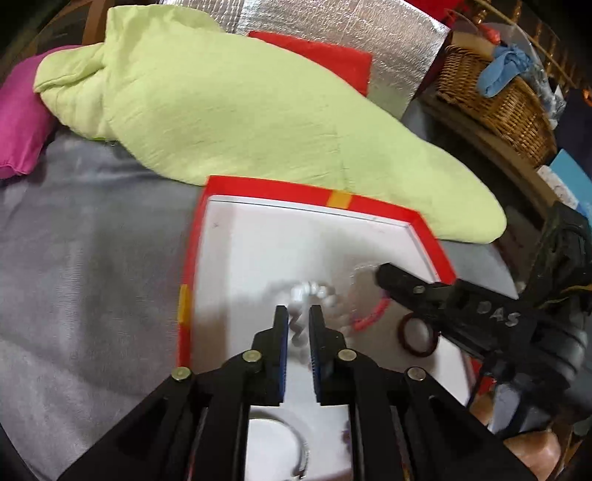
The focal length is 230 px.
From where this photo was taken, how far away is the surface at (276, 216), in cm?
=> The depth is 22.1 centimeters.
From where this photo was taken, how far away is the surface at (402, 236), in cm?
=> The depth is 26.7 centimeters.
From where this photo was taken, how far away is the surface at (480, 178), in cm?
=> The depth is 71.7 centimeters.
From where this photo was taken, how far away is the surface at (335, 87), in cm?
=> The depth is 20.3 centimeters.
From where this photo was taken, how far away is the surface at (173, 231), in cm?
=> The depth is 18.3 centimeters.
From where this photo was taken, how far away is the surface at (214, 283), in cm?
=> The depth is 16.1 centimeters.
